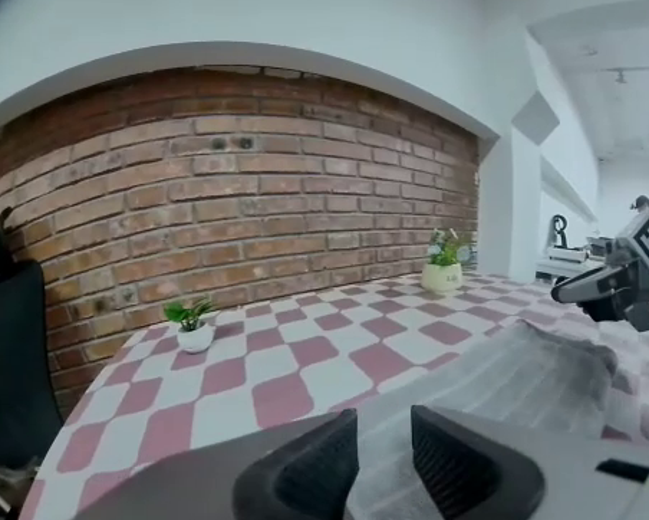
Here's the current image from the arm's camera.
### What depth does the camera see the surface at (488, 298) at? Answer in a sentence.
It's 44.7 cm away.

### Need depth of the surface at (405, 269) from the camera. Tell me briefly.
Estimated at 81.4 cm.

### What's the depth to the surface at (318, 323)? Tell me briefly.
42.9 cm, roughly.

### Between the surface at (488, 298) and the surface at (203, 252), how far is it? Tell me briefly.
Roughly 76.4 cm.

### Give the depth of the surface at (353, 351) relative to the camera. Tell me briefly.
Somewhere near 30.5 cm.

### Where along the depth axis is the surface at (203, 252), counting from the camera? Tell me briefly.
Roughly 57.8 cm from the viewpoint.

### Tell me if the surface at (506, 173) is beyond 36 cm from the camera.
Yes

### Give me the range from the camera to the surface at (353, 336). Tell me briefly.
About 35.2 cm from the camera.

